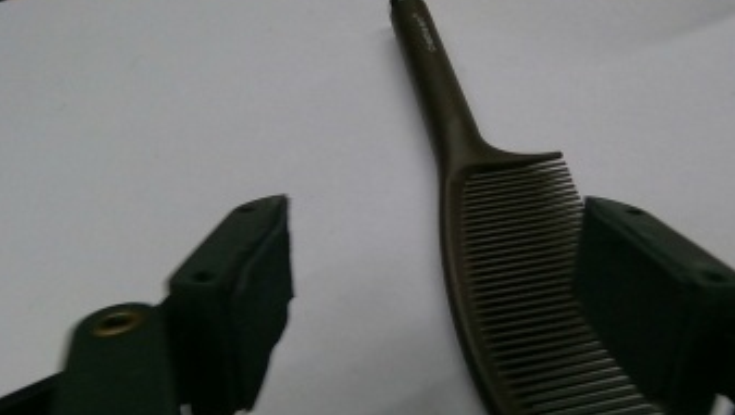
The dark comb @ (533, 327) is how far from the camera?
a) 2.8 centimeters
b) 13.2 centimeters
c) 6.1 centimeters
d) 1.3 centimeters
b

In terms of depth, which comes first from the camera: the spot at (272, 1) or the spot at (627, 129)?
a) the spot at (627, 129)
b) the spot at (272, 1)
a

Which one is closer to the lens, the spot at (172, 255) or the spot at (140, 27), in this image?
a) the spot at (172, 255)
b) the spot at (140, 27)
a

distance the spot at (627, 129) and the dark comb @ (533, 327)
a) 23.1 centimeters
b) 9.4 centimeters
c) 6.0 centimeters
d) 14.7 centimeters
b

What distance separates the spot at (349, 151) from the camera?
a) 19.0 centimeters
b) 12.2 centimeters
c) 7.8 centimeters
a

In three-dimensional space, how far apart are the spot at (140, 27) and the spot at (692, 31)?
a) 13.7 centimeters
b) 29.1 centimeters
b

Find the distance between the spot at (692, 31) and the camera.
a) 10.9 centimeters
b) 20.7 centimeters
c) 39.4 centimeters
b

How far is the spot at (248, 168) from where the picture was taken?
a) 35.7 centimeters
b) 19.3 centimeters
b

